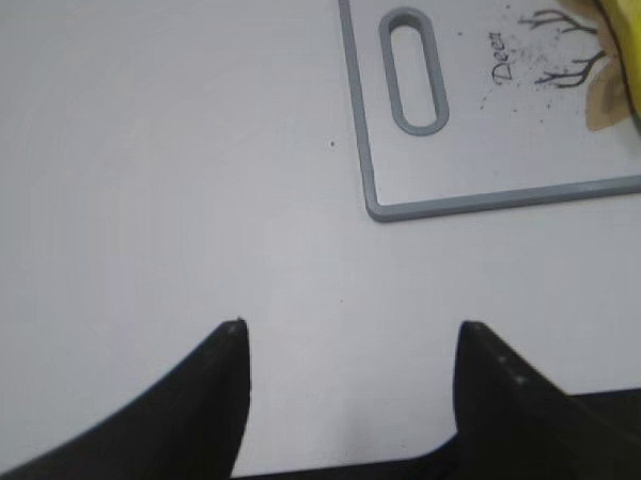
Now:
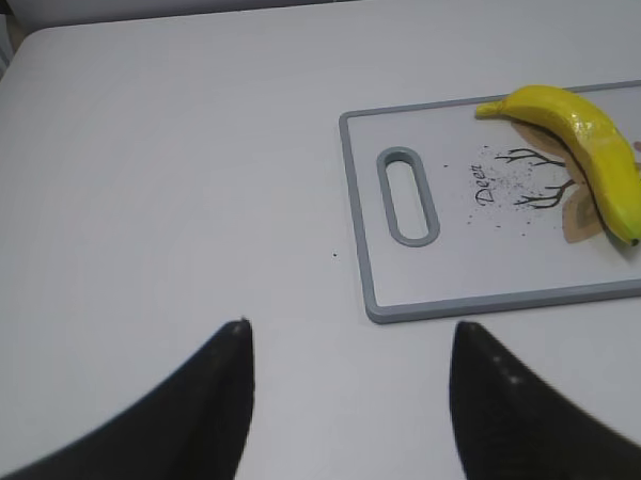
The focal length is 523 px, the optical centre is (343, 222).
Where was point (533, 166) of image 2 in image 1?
[561, 34]
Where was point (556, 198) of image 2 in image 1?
[582, 75]
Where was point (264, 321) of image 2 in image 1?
[258, 219]
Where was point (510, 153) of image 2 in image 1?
[535, 15]
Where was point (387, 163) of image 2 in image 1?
[391, 29]
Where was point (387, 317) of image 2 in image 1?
[389, 216]
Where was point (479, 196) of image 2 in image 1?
[495, 73]
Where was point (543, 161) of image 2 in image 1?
[572, 27]
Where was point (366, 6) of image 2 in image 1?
out of view
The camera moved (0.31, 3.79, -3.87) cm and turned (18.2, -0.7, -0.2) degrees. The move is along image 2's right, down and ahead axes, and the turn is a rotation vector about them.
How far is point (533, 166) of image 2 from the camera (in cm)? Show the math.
Match in image 1: (561, 34)
Lens distortion: small
Without the rotation = (561, 34) rotated by (-18.2, 0.7, 0.2) degrees = (556, 208)
Parallax in y = 208 − 166 = 42 px
Pixels from centre = 208 − 222 = -14 px
Depth = (focal length × move down − pixels from centre × move ahead) ÷ parallax = (523 × 3.79 − (-14) × (-3.87)) ÷ 42 = (1982.17 − 54.18) ÷ 42 = 1927.99 ÷ 42 = 45.9 cm
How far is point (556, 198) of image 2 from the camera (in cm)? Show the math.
Match in image 1: (582, 75)
Lens distortion: small
Without the rotation = (582, 75) rotated by (-18.2, 0.7, 0.2) degrees = (581, 245)
Parallax in y = 245 − 198 = 47 px
Pixels from centre = 245 − 222 = 23 px
Depth = (focal length × move down − pixels from centre × move ahead) ÷ parallax = (523 × 3.79 − 23 × (-3.87)) ÷ 47 = (1982.17 − (-89.01)) ÷ 47 = 2071.18 ÷ 47 = 44.1 cm
